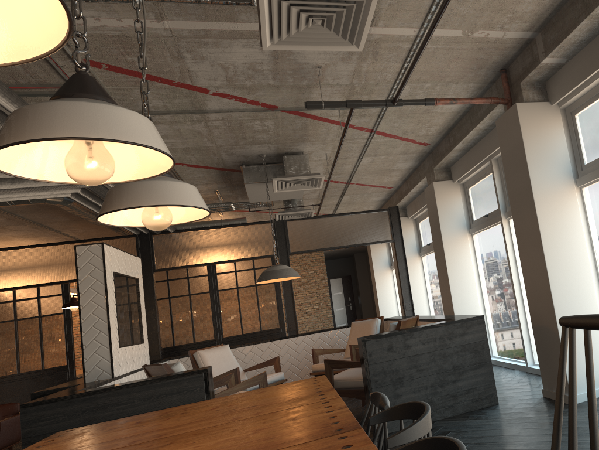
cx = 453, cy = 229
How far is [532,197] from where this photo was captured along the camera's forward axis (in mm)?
4322

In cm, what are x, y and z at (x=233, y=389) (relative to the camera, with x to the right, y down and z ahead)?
(-199, 145, 440)

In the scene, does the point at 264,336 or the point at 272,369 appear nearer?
the point at 272,369

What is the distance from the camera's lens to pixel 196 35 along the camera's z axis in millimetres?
3324

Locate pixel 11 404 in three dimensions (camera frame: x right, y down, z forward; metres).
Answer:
(-5.54, 2.18, 6.10)

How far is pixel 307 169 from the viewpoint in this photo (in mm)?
6026

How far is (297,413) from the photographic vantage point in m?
1.66

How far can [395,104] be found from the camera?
164 inches

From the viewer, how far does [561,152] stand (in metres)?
4.48

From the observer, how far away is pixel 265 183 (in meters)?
6.34

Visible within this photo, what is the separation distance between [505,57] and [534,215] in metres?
1.47

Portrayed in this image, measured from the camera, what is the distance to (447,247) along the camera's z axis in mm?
6929

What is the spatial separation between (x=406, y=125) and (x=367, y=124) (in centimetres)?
50

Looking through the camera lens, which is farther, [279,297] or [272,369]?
[279,297]

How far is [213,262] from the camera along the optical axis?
25.3ft

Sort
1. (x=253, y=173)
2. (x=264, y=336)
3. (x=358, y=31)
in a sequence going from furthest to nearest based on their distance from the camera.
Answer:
(x=264, y=336) > (x=253, y=173) > (x=358, y=31)

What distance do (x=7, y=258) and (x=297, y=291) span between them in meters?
6.25

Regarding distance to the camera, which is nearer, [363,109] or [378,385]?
[378,385]

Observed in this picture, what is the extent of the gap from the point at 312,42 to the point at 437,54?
4.78ft

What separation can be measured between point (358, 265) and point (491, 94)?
10.5 meters

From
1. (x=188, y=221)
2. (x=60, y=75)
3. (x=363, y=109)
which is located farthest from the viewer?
(x=363, y=109)

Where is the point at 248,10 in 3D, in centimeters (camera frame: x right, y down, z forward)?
(-133, -142, 315)

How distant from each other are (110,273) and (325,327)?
26.7 ft
